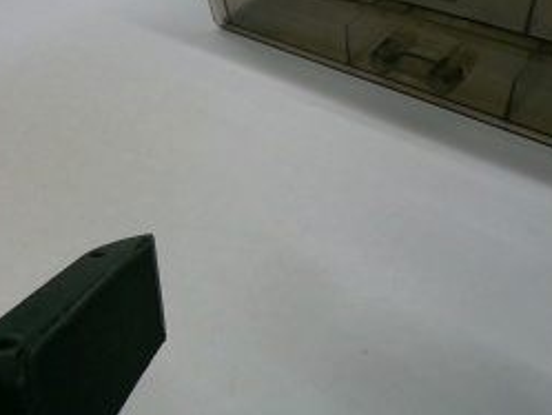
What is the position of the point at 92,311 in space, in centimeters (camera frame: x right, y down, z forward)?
(-2.6, 1.5, 7.2)

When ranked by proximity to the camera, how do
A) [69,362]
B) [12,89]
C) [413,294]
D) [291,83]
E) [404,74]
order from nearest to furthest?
1. [69,362]
2. [413,294]
3. [404,74]
4. [291,83]
5. [12,89]

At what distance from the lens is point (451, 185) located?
161mm

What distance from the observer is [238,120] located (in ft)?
0.667

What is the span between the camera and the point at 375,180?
168 mm

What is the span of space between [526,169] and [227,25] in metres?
0.159

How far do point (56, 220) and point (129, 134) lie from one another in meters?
0.047

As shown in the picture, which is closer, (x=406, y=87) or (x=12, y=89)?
(x=406, y=87)

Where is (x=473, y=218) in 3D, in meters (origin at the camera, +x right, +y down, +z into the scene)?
(0.064, 0.004, 0.150)

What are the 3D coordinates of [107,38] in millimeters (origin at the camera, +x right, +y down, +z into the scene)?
(-86, -87, 264)

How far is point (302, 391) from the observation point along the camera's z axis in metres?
0.127

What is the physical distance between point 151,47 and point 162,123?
0.061m

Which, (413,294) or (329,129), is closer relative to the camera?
(413,294)

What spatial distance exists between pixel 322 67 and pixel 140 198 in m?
0.097

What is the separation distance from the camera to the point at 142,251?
0.279ft

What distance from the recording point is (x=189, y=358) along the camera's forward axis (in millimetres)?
141

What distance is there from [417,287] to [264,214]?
0.058 m

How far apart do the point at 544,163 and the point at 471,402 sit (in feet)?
0.295

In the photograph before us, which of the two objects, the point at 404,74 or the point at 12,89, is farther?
the point at 12,89

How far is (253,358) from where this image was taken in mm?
136

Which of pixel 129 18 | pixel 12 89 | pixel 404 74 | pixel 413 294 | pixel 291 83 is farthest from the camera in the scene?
pixel 129 18

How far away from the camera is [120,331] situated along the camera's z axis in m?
0.079

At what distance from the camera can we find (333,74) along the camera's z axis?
211 millimetres
